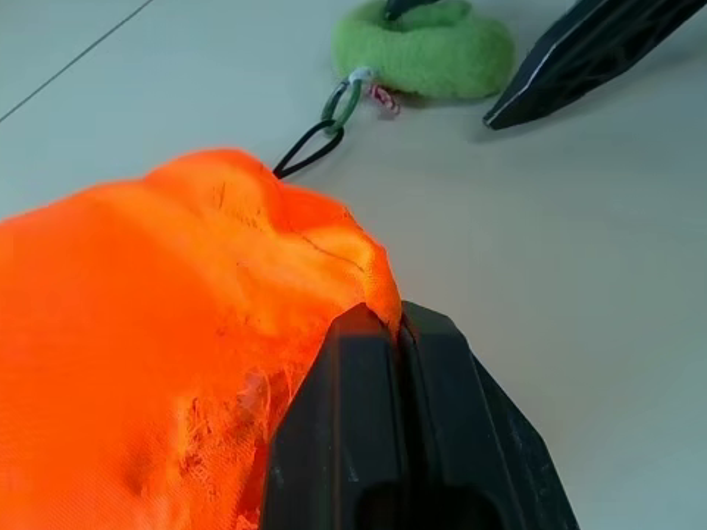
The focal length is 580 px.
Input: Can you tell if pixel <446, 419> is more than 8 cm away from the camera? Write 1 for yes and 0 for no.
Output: 0
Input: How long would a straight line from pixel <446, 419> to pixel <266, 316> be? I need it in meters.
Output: about 0.056 m
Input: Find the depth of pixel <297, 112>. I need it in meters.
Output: about 0.227 m
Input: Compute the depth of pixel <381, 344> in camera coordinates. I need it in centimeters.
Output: about 7.6 cm
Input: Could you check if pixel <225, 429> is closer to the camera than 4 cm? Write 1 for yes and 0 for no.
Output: 0
